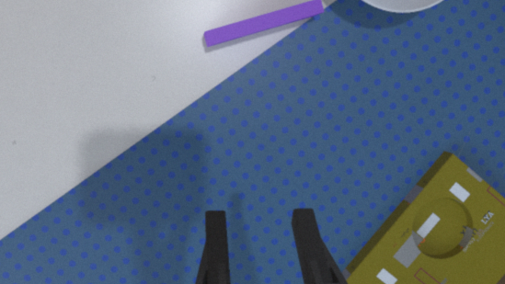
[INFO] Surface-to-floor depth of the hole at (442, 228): 7 millimeters
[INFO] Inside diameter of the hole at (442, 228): 40 millimeters
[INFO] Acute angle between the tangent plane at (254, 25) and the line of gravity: 90 deg
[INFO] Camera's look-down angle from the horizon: 78 deg
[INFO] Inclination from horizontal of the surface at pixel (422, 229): 0 deg
